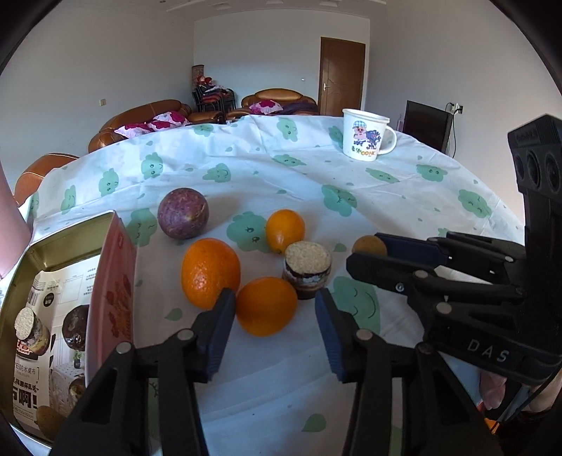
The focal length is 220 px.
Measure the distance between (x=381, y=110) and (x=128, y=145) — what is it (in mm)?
3750

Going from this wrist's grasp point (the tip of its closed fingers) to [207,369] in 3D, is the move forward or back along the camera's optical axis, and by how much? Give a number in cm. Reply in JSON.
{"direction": "back", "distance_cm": 6.6}

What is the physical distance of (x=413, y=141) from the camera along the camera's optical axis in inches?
14.76

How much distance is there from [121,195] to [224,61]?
4.609m

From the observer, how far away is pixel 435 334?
2.43 inches

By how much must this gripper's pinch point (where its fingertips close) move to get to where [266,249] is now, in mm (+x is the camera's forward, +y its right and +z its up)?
(60, -8, 26)

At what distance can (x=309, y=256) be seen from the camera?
0.146 metres

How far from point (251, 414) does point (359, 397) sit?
0.076 m

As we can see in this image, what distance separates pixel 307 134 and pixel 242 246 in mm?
345

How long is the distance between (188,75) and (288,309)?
4.789m

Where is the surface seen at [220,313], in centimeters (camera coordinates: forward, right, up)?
(9.3, -2.5, -3.4)

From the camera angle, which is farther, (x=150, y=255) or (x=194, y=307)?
(x=150, y=255)

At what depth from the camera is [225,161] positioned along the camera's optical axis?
341 mm

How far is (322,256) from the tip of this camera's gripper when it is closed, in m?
0.044

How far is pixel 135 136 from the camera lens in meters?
1.801

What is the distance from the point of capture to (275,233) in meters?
0.175

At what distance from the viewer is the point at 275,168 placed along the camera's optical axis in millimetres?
309

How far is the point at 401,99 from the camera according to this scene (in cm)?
209.2

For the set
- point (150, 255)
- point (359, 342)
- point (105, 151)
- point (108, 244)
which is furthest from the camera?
point (105, 151)

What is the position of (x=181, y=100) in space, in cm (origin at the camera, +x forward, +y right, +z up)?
(316.6, -177.8, 266.6)

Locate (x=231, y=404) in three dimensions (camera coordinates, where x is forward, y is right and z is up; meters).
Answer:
(0.093, -0.024, -0.092)

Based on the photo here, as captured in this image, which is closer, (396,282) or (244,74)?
(396,282)

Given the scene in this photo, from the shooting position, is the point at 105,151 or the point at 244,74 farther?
the point at 244,74

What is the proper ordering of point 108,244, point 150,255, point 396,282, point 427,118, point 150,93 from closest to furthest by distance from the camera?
point 396,282 → point 108,244 → point 150,255 → point 427,118 → point 150,93

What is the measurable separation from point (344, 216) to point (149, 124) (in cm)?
281.1

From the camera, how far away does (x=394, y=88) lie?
2182mm

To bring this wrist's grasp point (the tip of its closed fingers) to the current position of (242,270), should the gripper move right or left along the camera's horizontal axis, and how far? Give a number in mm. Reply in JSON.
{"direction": "left", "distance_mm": 26}
